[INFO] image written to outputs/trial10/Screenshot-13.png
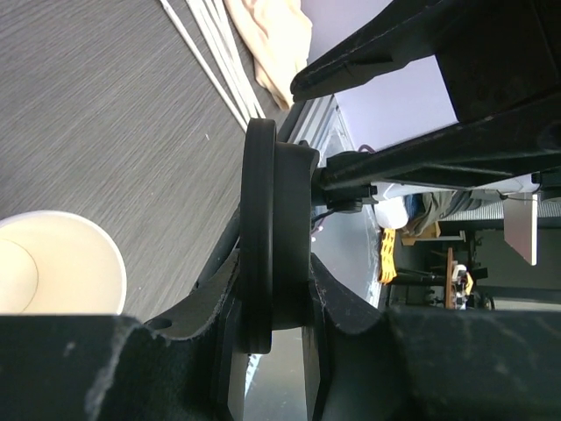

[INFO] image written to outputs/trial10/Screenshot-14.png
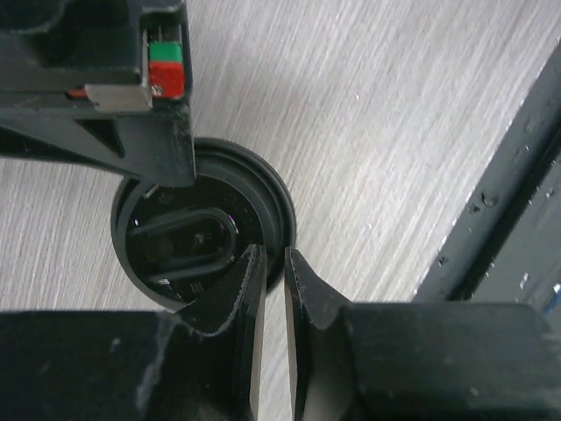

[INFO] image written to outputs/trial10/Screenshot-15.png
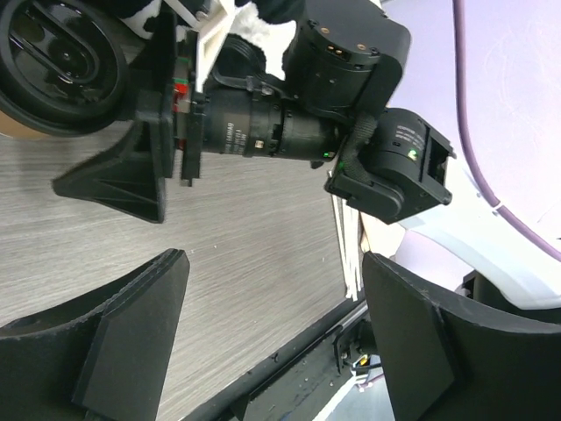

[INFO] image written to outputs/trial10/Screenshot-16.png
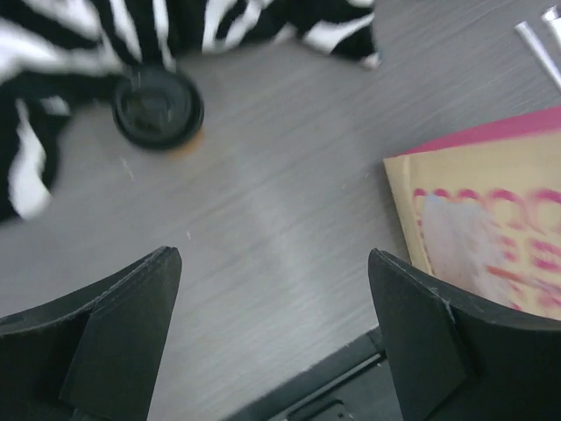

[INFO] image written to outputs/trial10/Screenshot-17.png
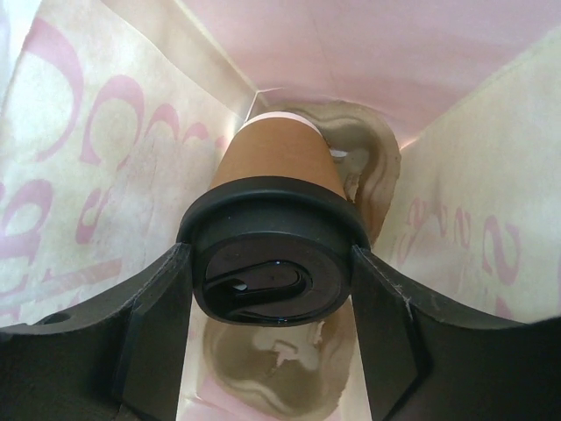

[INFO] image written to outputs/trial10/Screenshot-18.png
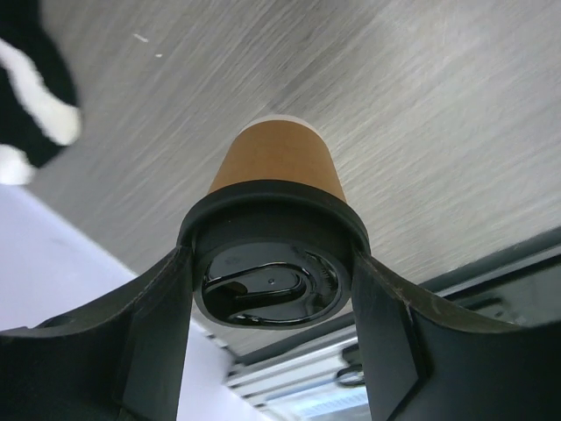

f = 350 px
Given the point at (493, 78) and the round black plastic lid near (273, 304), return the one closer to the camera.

the round black plastic lid near (273, 304)

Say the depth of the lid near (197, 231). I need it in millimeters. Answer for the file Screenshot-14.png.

about 154 mm

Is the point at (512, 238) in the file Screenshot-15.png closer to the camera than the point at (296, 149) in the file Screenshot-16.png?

yes

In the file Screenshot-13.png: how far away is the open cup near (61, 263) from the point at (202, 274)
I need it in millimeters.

about 206 mm

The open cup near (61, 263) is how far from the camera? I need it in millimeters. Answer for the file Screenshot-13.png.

about 224 mm

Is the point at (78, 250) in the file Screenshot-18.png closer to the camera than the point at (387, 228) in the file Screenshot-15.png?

yes

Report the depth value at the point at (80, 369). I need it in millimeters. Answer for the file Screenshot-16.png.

about 74 mm

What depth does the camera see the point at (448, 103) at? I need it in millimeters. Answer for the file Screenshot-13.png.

about 706 mm

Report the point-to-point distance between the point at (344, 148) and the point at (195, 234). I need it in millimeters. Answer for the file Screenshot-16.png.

about 219 mm

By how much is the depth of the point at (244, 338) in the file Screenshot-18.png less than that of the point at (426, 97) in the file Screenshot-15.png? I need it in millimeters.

373 mm

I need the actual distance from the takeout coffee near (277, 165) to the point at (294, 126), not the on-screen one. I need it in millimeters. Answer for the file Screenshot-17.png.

about 49 mm

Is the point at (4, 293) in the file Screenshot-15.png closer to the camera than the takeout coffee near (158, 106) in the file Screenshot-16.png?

yes

